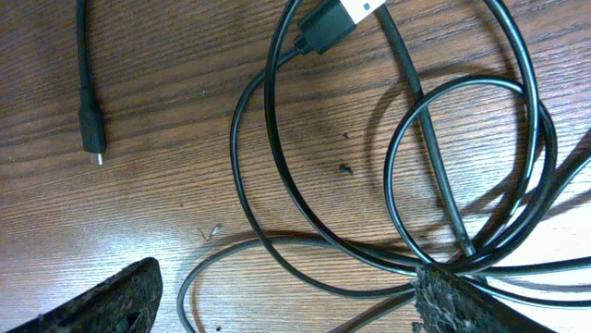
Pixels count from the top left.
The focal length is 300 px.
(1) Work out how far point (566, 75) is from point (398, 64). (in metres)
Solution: 0.057 m
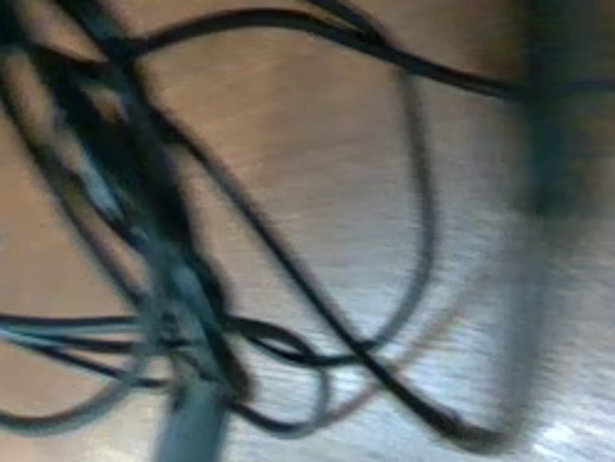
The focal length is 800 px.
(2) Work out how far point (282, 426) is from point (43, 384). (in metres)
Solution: 0.278 m
